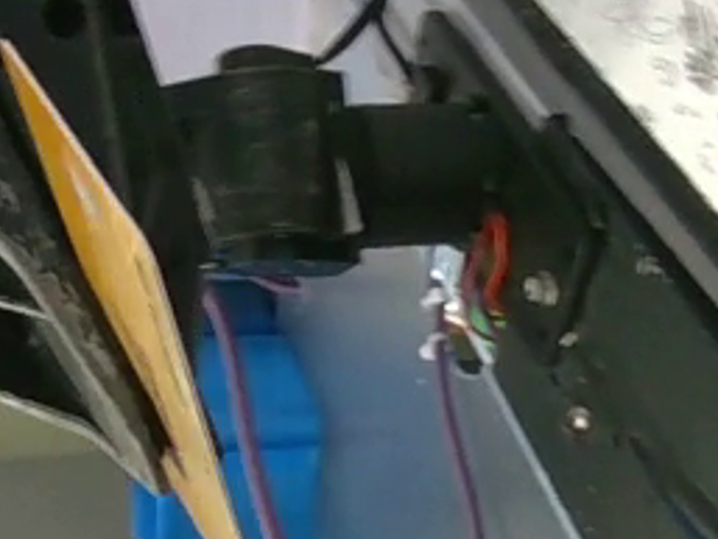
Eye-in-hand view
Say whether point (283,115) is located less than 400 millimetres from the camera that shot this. no
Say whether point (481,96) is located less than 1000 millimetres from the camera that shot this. yes
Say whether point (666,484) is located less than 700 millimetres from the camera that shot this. yes
